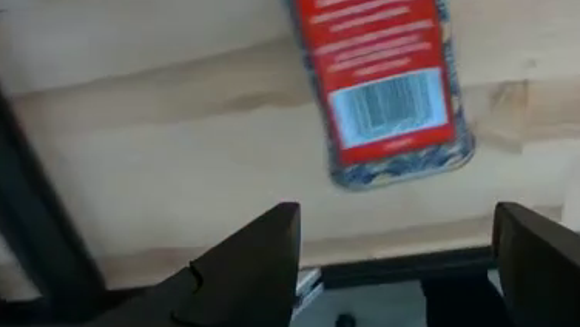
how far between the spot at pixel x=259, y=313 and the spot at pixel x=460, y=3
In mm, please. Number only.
149

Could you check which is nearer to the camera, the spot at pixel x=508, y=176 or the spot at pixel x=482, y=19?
spot at pixel x=482, y=19

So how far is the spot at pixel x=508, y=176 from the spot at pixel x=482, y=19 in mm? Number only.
83

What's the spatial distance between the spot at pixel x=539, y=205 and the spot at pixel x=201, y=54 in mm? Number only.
177

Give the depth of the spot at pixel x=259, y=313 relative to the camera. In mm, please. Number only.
79

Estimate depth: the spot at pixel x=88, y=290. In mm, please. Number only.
264

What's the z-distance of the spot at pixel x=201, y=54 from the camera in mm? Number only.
197

